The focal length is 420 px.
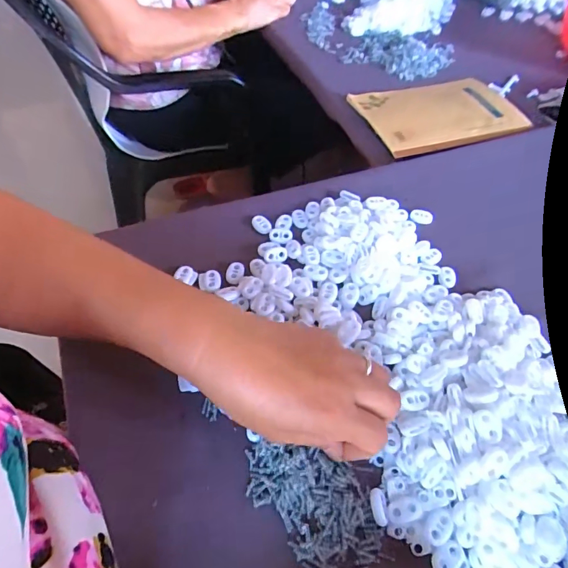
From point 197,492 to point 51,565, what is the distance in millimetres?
97

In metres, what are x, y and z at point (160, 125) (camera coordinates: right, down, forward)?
(-0.229, -0.293, 0.777)

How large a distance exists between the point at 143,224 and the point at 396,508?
1.107ft

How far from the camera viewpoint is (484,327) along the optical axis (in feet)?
1.135

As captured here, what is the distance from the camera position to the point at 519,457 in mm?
274

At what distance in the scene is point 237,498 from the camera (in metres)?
0.283

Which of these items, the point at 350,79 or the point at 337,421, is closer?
the point at 337,421

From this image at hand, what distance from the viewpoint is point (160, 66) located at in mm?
688

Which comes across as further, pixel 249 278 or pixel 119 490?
pixel 249 278

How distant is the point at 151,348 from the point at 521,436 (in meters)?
0.253

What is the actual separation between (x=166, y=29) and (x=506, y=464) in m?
0.648

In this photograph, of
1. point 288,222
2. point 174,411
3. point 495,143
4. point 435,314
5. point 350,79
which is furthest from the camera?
point 350,79

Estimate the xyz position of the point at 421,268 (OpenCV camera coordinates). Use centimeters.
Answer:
(13.0, -1.4, 39.7)

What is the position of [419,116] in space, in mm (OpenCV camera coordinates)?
(182, -226, 567)

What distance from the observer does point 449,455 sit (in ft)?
0.946

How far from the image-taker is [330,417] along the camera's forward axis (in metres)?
0.245

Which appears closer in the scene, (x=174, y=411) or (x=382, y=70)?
(x=174, y=411)

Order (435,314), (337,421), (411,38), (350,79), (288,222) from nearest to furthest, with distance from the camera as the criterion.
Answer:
(337,421), (435,314), (288,222), (350,79), (411,38)

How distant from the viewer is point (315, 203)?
0.442 metres

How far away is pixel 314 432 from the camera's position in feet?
0.821

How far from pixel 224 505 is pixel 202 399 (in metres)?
0.075

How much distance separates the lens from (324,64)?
26.52 inches

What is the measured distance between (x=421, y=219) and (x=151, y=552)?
378mm
